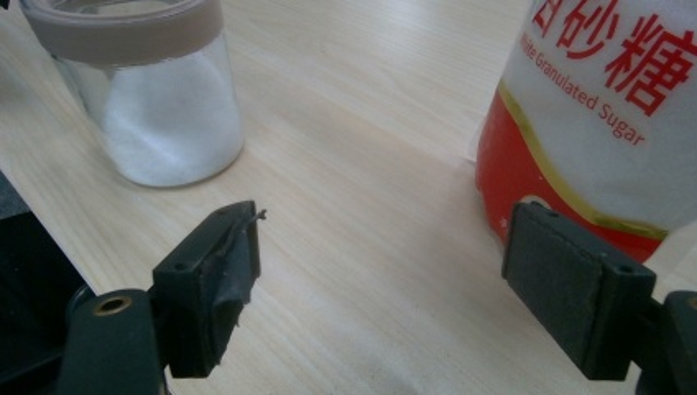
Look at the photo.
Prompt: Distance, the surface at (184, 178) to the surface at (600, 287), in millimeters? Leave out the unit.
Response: 197

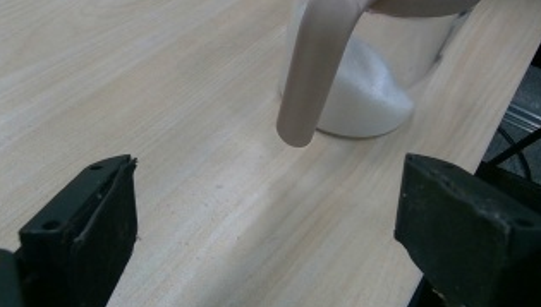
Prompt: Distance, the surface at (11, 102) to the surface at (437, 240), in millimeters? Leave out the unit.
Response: 211

